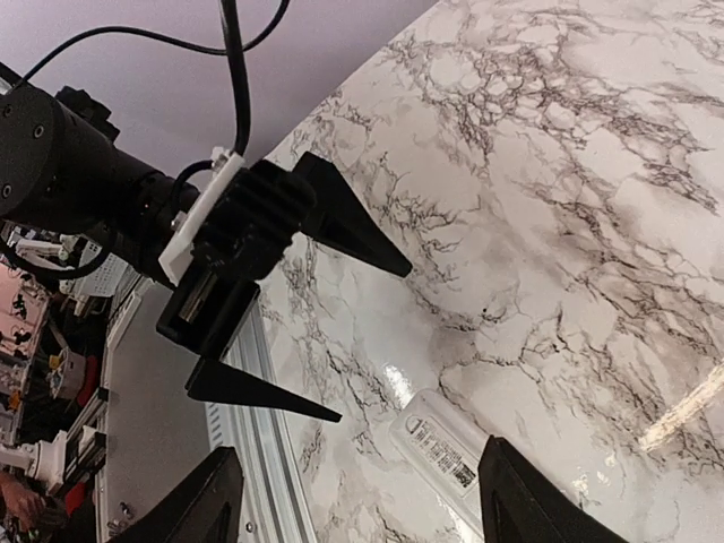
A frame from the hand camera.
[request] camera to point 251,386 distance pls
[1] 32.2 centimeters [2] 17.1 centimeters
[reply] 2
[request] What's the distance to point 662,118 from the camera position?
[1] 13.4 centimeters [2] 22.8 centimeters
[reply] 2
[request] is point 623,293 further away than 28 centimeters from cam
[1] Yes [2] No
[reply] 2
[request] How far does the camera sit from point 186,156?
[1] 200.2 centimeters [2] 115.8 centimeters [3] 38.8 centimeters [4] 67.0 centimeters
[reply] 4
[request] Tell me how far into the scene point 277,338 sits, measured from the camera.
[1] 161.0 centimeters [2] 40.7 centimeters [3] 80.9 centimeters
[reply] 2
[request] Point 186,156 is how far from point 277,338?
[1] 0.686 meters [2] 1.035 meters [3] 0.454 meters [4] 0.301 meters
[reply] 3
